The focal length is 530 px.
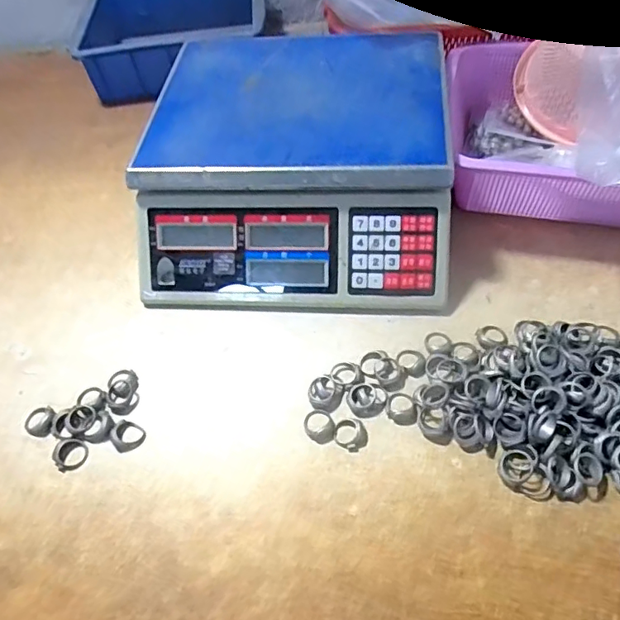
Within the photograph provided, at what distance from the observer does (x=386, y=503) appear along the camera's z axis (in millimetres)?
381

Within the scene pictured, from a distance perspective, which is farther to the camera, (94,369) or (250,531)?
(94,369)

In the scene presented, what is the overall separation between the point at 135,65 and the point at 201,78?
0.200 metres

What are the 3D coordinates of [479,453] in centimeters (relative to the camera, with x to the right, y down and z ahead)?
(12.5, 10.6, 39.6)

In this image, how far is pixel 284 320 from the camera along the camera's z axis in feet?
1.587

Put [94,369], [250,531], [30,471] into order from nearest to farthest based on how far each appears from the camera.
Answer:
[250,531] → [30,471] → [94,369]

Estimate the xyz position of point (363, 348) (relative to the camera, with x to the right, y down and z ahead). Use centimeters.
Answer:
(4.5, 3.3, 45.6)

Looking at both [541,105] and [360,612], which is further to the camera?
[541,105]

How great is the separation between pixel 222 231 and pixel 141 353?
0.130 meters

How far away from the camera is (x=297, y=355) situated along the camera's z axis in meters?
0.455

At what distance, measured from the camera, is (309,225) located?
468 mm

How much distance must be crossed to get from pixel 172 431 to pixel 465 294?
0.909 feet

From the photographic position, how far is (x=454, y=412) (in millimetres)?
405

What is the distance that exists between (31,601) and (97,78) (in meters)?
0.591

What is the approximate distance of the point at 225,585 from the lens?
35.8 centimetres

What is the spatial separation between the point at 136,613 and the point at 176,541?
48 mm

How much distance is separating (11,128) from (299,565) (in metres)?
0.636

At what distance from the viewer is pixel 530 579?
13.62 inches

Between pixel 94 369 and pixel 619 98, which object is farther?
pixel 94 369

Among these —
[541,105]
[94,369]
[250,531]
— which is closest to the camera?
[250,531]

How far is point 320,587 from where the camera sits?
353mm

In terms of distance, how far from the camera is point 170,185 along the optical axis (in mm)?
463

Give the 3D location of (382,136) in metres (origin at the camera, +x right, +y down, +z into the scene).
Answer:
(0.062, -0.148, 0.458)
